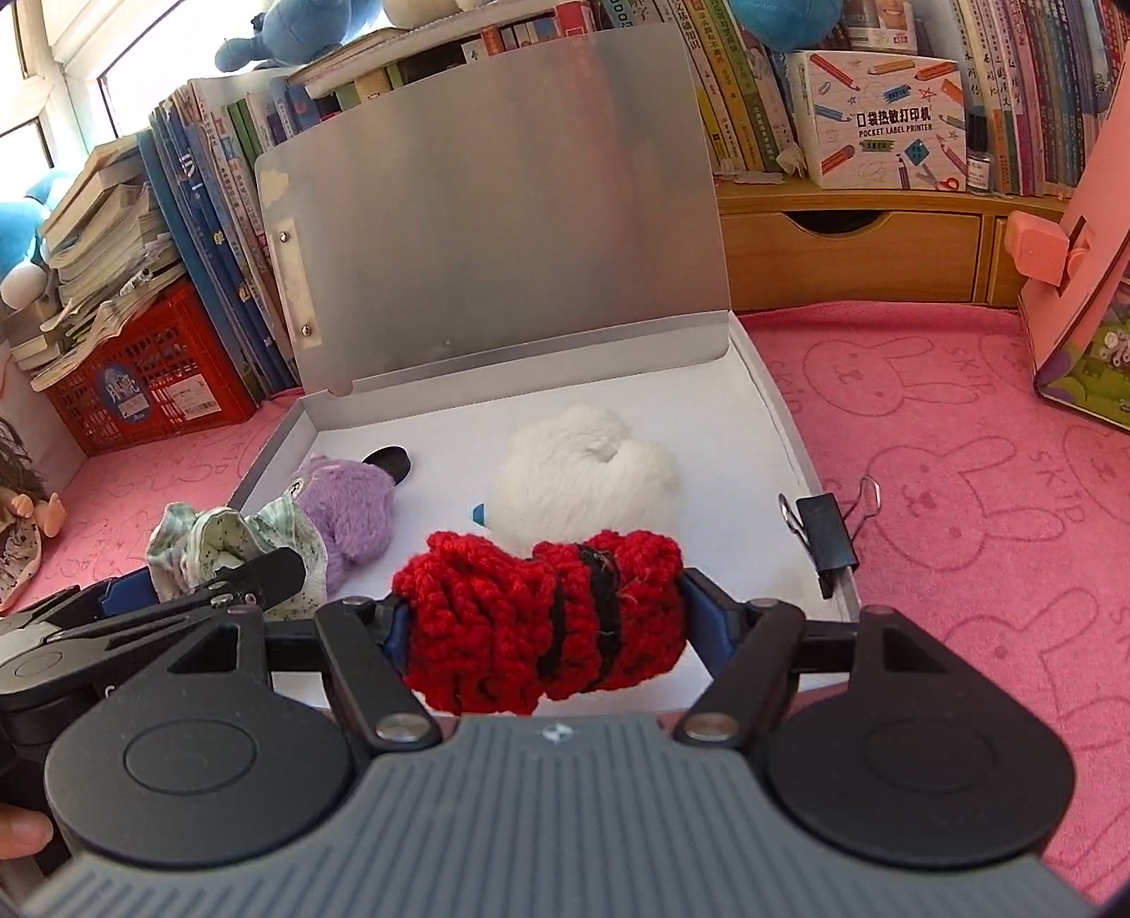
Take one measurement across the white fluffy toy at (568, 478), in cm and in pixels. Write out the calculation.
Real span ~ 8.1 cm
Endpoints: (488, 488), (678, 465)
Span in pixels = sqrt((678 - 488)**2 + (488 - 465)**2) = 191 px
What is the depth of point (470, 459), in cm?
29.3
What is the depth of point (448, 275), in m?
0.330
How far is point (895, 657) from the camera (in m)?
0.072
